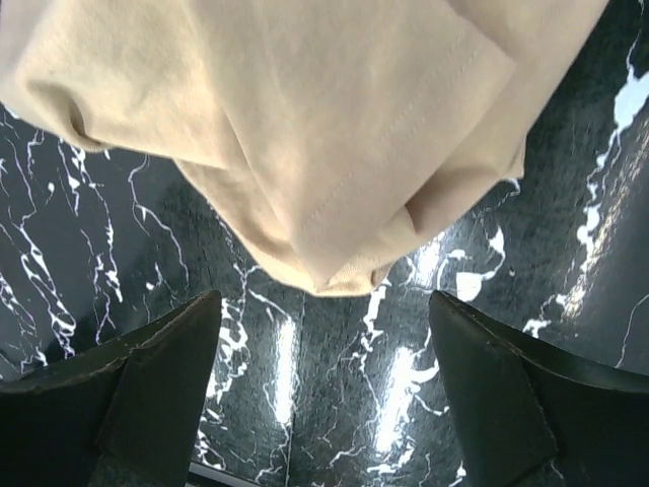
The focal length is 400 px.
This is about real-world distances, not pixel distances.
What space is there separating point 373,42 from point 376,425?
0.247 m

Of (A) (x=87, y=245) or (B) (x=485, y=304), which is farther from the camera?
(A) (x=87, y=245)

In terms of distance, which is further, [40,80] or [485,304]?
[485,304]

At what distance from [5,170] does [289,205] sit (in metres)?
0.232

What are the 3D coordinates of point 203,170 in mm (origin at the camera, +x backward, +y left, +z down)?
(-199, 63, -39)

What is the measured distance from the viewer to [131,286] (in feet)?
0.925

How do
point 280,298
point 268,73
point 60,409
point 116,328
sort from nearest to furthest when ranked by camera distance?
point 60,409 → point 268,73 → point 280,298 → point 116,328

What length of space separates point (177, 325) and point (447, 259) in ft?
0.470

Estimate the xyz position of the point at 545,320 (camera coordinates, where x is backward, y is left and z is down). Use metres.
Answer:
(-0.207, -0.114, 0.038)

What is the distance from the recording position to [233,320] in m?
0.269

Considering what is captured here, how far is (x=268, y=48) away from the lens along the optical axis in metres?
0.117

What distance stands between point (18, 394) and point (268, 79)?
0.104 metres

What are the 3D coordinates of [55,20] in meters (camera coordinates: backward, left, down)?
(-0.113, 0.079, -0.065)

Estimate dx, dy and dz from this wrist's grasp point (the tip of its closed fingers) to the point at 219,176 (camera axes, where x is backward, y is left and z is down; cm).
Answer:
(-4.7, 5.2, -5.5)

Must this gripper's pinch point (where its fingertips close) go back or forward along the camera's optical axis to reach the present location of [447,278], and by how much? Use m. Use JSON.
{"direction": "forward", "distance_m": 0.062}

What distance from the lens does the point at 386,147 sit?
0.139 metres

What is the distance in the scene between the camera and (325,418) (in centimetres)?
29.1

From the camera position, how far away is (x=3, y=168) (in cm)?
26.3

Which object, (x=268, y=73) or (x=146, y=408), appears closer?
(x=146, y=408)

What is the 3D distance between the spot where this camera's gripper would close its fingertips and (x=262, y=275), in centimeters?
10.3

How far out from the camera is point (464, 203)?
15.7 cm

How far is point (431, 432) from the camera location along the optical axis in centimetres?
26.8

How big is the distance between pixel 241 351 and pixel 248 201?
0.132 m

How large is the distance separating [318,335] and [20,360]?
1.029ft

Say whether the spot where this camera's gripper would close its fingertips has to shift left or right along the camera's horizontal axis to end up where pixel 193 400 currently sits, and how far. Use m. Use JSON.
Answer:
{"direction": "left", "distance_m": 0.039}

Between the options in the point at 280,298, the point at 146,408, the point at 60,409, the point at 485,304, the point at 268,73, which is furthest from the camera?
the point at 280,298

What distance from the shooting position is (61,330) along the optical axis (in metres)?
0.331
